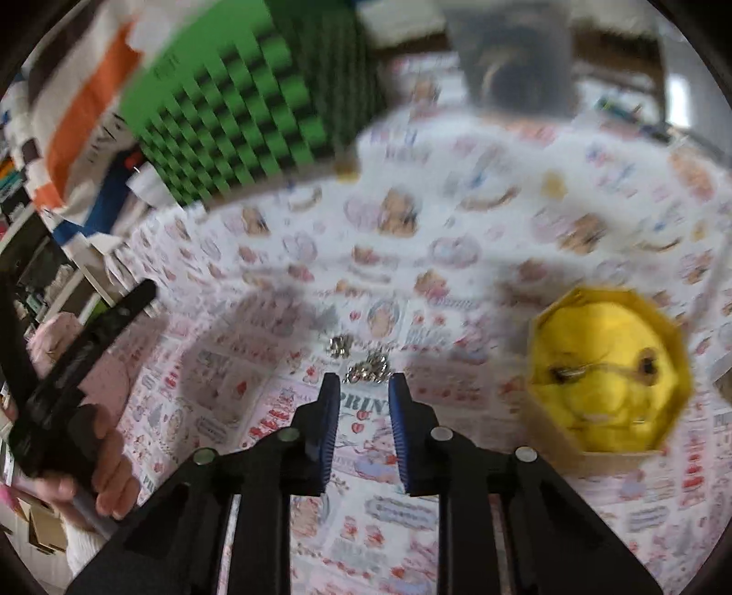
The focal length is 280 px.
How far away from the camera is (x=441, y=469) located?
0.064m

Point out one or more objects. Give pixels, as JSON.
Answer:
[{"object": "clear plastic cup", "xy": [512, 55]}, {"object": "yellow-lined hexagonal jewelry box", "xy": [608, 370]}]

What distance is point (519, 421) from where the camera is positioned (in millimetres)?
149

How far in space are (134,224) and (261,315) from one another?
1.056 ft

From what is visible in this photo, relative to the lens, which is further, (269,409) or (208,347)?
(208,347)

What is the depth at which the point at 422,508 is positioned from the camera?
13.1 cm

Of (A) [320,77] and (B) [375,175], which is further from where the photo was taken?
(B) [375,175]

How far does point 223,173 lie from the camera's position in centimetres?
16.8

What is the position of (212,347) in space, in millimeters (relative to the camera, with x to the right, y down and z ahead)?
(-168, 43, 277)

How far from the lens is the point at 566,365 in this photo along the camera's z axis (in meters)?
0.139

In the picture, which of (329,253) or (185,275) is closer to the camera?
(329,253)

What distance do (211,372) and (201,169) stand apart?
193mm

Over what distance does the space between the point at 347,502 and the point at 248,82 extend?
0.839 feet

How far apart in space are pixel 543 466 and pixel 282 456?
0.074m

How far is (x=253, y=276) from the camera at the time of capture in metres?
0.304

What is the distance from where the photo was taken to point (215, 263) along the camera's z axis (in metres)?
0.308

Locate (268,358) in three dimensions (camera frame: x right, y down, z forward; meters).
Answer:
(-0.089, 0.046, 0.246)

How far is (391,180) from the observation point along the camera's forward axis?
0.165 metres
